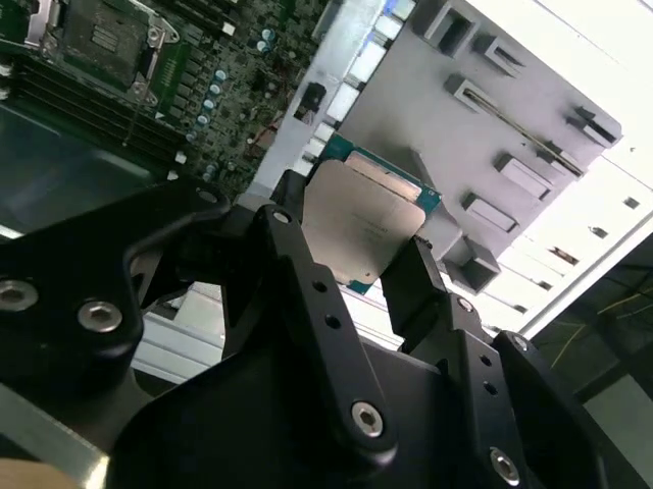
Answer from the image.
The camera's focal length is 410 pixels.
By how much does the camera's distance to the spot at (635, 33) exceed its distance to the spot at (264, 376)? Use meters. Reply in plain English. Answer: 0.253 m more distance.
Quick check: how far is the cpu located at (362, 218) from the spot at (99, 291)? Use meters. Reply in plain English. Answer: My estimate is 0.097 m.
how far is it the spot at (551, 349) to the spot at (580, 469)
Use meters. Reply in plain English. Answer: Best guess: 1.778 m.
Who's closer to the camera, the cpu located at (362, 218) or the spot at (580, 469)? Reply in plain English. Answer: The closer one is the spot at (580, 469).
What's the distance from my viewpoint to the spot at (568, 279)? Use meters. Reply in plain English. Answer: Its depth is about 0.452 m.
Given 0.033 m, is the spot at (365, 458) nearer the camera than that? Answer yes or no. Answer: No.
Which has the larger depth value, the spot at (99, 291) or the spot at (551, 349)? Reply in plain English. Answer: Probably the spot at (551, 349).
